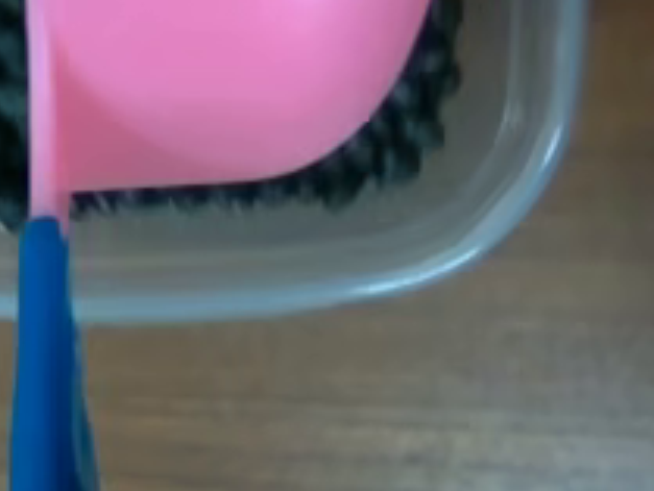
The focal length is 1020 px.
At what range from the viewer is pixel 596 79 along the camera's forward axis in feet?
0.926

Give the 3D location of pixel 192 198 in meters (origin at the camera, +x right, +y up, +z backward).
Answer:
(-0.029, 0.010, -0.221)

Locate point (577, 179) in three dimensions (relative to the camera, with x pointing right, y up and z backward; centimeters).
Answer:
(6.2, 1.8, -28.9)

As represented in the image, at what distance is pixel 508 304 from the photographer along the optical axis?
0.965 feet

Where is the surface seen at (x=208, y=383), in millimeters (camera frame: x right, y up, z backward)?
(-33, -38, -283)

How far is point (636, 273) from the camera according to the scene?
0.299 m

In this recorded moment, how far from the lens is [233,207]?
0.223 metres

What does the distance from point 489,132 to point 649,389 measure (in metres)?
0.125

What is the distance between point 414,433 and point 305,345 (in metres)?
0.040

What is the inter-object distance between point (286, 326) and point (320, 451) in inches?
1.51

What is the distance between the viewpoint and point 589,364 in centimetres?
30.4

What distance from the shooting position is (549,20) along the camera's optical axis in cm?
19.9

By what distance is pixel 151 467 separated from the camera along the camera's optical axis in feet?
0.939

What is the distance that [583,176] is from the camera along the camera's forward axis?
0.947 ft

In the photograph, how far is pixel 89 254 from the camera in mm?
206
